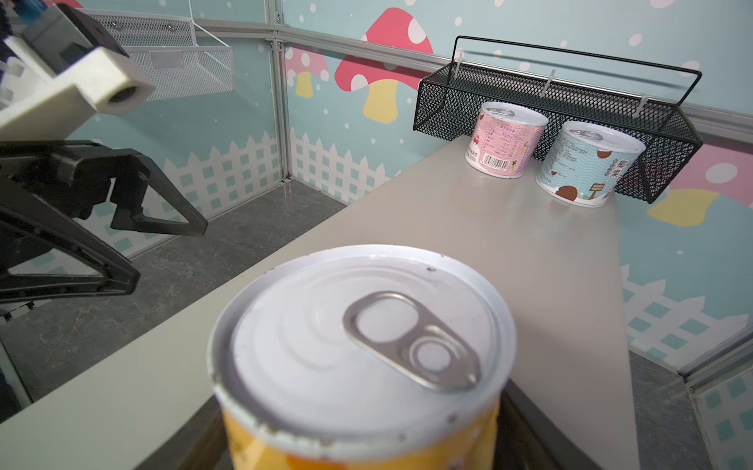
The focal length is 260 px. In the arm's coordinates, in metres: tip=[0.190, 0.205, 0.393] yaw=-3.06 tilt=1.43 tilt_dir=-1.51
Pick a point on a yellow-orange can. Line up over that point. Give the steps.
Yellow-orange can: at (364, 302)
Where the gripper would land: (367, 375)
Gap right in the picture ≈ -0.004 m
Gap up in the picture ≈ 0.004 m
Picture right, in the arm's axes = (cos(yaw), sin(yaw)) = (cos(-3.06), sin(-3.06)) = (-0.997, -0.082)
Picture up, in the arm's axes = (-sin(yaw), cos(yaw)) = (0.082, -0.997)
Move = gap right × picture right + gap up × picture up = -0.004 × (-0.997, -0.082) + 0.004 × (0.082, -0.997) = (0.004, -0.004) m
Target = tip + move = (0.190, 0.205) + (0.004, -0.004) = (0.194, 0.201) m
Distance to move = √(0.004² + (-0.004)²) = 0.006 m
Already lined up (within 0.02 m)? 0.006 < 0.02, so yes
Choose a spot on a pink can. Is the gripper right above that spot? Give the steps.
Pink can: at (511, 126)
Where the gripper would land: (367, 375)
Gap right in the picture ≈ 0.155 m
Gap up in the picture ≈ 0.241 m
Picture right, in the arm's axes = (cos(yaw), sin(yaw)) = (cos(-3.06), sin(-3.06)) = (-0.997, -0.082)
Picture up, in the arm's axes = (-sin(yaw), cos(yaw)) = (0.082, -0.997)
Move = gap right × picture right + gap up × picture up = 0.155 × (-0.997, -0.082) + 0.241 × (0.082, -0.997) = (-0.135, -0.253) m
Target = tip + move = (0.190, 0.205) + (-0.135, -0.253) = (0.055, -0.048) m
Distance to move = √((-0.135)² + (-0.253)²) = 0.287 m
Lined up (within 0.02 m)? 0.287 ≥ 0.02, so no
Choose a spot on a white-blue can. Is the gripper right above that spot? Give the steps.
White-blue can: at (592, 154)
Where the gripper would land: (367, 375)
Gap right in the picture ≈ 0.223 m
Gap up in the picture ≈ 0.200 m
Picture right, in the arm's axes = (cos(yaw), sin(yaw)) = (cos(-3.06), sin(-3.06)) = (-0.997, -0.082)
Picture up, in the arm's axes = (-sin(yaw), cos(yaw)) = (0.082, -0.997)
Move = gap right × picture right + gap up × picture up = 0.223 × (-0.997, -0.082) + 0.200 × (0.082, -0.997) = (-0.206, -0.218) m
Target = tip + move = (0.190, 0.205) + (-0.206, -0.218) = (-0.016, -0.013) m
Distance to move = √((-0.206)² + (-0.218)²) = 0.300 m
Lined up (within 0.02 m)? 0.300 ≥ 0.02, so no
